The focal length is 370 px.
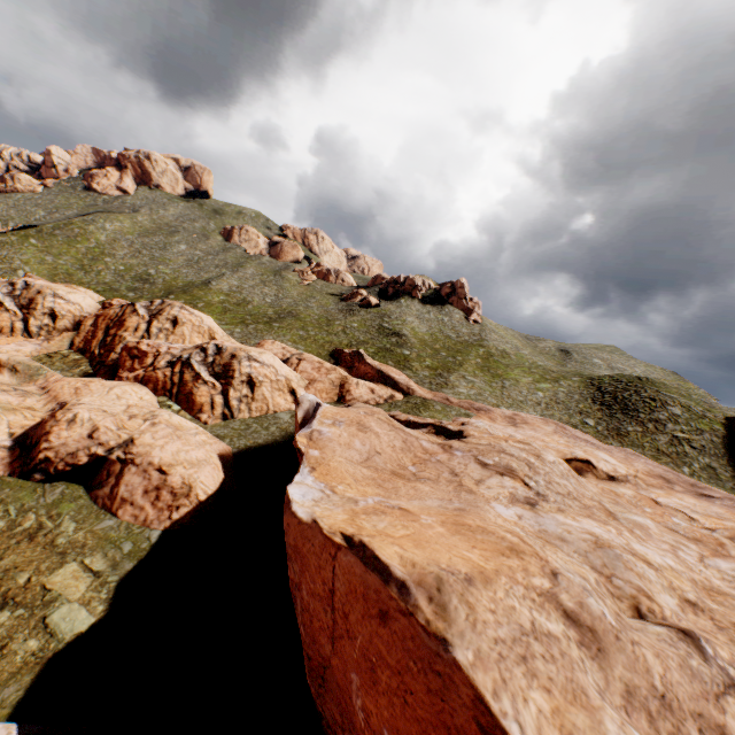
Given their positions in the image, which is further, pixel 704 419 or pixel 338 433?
pixel 704 419

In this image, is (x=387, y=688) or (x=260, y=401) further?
(x=260, y=401)

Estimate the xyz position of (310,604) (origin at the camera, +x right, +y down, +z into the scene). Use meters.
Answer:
(-1.98, 8.27, 12.81)

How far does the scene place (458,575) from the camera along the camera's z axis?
10539mm

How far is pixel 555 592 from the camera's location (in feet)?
38.2

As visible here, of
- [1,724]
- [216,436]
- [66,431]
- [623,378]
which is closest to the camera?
[1,724]

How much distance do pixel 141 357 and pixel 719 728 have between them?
1766 inches

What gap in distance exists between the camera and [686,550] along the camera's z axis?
20.2 meters

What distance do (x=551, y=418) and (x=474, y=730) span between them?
139 ft

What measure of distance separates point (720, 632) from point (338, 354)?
154ft

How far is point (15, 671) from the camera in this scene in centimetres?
1478

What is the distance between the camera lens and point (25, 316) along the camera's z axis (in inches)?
1781

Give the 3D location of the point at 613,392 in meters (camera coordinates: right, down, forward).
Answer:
(33.64, 3.37, 50.19)

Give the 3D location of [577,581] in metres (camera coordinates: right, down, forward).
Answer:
(7.11, 7.27, 12.47)

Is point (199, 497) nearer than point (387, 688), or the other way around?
point (387, 688)

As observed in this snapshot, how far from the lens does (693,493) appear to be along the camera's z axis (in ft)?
97.5

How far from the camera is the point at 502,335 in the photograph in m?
78.1

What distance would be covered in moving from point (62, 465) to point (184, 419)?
829 cm

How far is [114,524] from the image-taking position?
2234 cm

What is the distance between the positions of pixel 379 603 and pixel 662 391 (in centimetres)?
5605

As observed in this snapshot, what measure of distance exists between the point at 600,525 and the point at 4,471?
36.5 m

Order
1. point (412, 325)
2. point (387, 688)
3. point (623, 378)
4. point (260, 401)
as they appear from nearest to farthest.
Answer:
1. point (387, 688)
2. point (260, 401)
3. point (623, 378)
4. point (412, 325)

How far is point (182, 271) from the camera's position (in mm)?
79750
